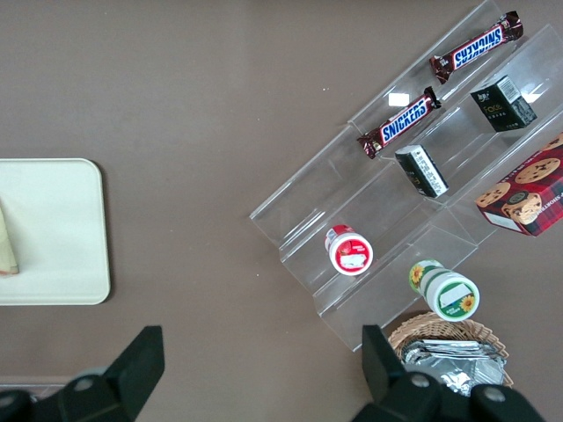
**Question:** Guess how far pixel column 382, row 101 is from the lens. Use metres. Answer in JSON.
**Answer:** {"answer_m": 0.580}

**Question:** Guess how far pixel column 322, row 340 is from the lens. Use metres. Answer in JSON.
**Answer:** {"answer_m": 0.647}

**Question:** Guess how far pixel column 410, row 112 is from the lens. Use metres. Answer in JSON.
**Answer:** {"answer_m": 0.497}

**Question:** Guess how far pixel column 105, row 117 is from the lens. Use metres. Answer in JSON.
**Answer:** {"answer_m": 0.591}

